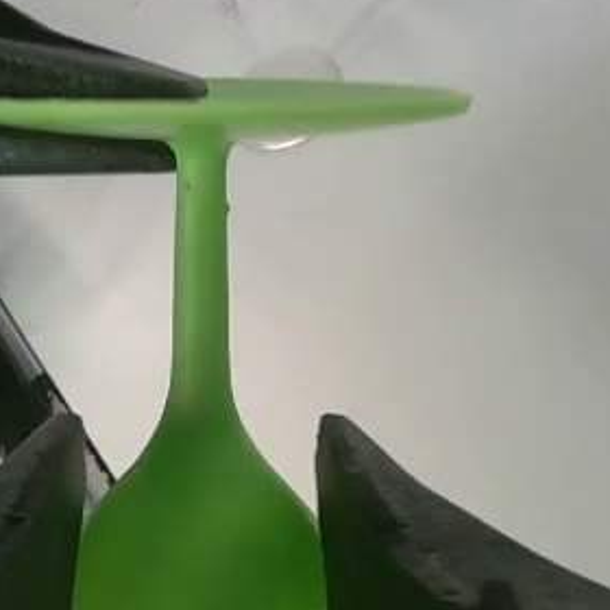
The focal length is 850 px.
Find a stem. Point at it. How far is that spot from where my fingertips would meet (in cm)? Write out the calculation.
Where the fingertips would meet: at (200, 429), depth ~ 14.9 cm
Stem: at (201, 393), depth ~ 13.2 cm
Ahead = object depth - fingertip depth = 13.2 - 14.9 = -1.7 cm
Right of the fingertips ~ 0.0 cm
Down from the fingertips ~ -0.7 cm
Total distance = sqrt(ahead**2 + right**2 + down**2) = sqrt((-1.7)**2 + 0.0**2 + (-0.7)**2) = 1.8 cm
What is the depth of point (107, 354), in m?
0.484
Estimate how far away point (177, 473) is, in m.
0.131
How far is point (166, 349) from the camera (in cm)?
46.9
